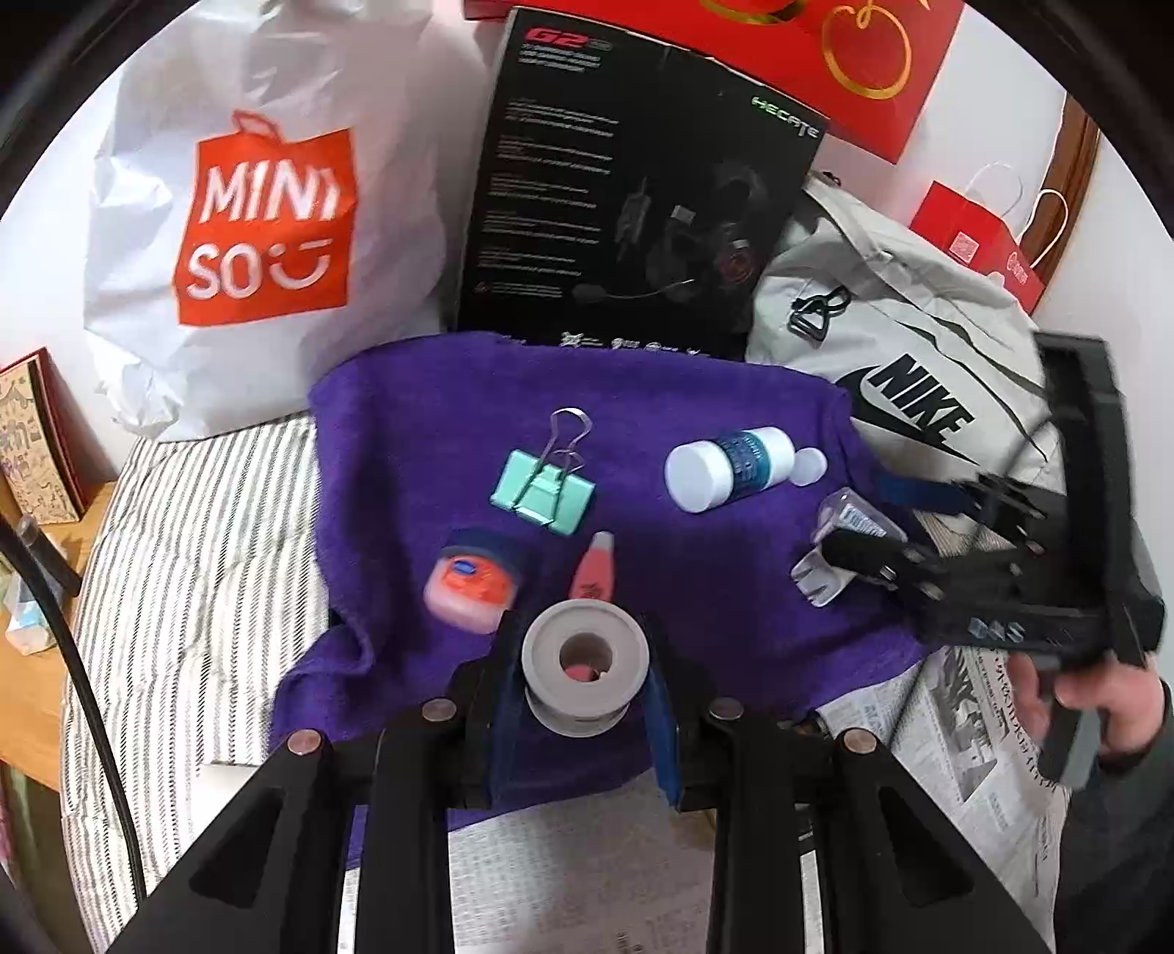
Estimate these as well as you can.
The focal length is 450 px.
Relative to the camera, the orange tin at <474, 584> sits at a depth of 16 centimeters.
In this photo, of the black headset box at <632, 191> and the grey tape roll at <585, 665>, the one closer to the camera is the grey tape roll.
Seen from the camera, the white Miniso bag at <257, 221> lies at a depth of 11 centimeters.
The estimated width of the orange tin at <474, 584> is 3 centimeters.
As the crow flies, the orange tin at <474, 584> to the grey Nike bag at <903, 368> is 34 centimeters.
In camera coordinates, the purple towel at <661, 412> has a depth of 28 centimeters.
